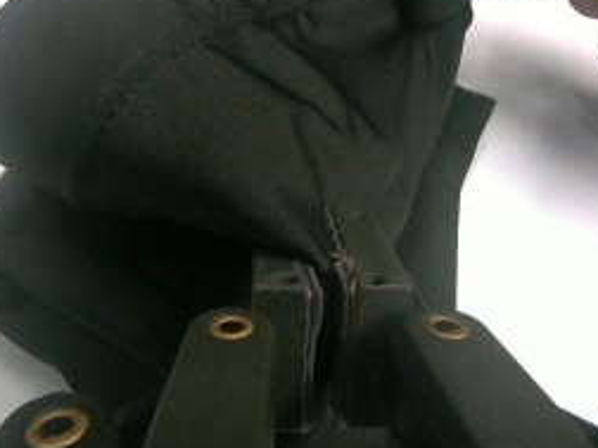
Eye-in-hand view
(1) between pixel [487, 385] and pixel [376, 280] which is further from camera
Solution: Between pixel [487, 385] and pixel [376, 280], the object deeper in the scene is pixel [376, 280].
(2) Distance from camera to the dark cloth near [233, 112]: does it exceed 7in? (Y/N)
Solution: N
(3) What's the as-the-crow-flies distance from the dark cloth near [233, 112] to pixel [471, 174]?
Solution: The segment joining the dark cloth near [233, 112] and pixel [471, 174] has a length of 6in.
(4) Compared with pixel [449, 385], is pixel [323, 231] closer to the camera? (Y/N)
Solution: N
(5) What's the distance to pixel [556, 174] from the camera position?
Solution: From the lens, pixel [556, 174] is about 10in away.
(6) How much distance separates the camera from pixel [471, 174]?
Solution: Along the camera's viewing axis, pixel [471, 174] is 9in out.
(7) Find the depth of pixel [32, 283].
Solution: Relative to the camera, pixel [32, 283] sits at a depth of 4in.
